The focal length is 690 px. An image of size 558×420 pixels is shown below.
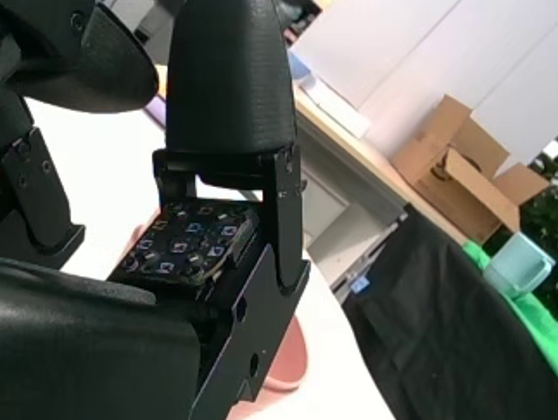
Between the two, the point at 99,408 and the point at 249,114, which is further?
the point at 249,114

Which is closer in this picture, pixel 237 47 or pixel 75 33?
pixel 75 33

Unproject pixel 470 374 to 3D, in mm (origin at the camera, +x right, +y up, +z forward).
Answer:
(279, -240, 1048)

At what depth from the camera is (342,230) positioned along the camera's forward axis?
2209 mm

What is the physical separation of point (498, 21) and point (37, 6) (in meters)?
2.483

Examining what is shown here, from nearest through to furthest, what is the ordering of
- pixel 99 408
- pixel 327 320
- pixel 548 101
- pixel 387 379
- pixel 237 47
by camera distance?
pixel 99 408 < pixel 237 47 < pixel 327 320 < pixel 387 379 < pixel 548 101

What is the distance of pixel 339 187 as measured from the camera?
2.156 m

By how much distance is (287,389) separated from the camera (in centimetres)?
35.8

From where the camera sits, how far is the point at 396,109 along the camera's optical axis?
7.847 feet

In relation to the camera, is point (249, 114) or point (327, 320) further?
point (327, 320)

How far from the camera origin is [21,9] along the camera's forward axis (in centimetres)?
9.0

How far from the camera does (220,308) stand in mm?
112

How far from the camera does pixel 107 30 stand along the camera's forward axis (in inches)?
4.46

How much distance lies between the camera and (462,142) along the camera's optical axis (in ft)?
7.637

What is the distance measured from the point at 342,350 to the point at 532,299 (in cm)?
61.1

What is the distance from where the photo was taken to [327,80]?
230.3 centimetres

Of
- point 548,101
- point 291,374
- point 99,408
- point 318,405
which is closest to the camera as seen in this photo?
point 99,408

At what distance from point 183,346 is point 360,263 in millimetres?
1224

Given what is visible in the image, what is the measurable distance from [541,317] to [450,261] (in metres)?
0.161

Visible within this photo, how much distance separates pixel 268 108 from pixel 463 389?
0.998 m

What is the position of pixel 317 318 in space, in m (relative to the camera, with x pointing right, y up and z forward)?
(0.038, -0.113, 0.728)

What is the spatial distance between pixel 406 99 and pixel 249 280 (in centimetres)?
234.6

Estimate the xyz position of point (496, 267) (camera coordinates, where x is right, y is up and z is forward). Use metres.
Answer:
(0.351, -0.091, 1.151)
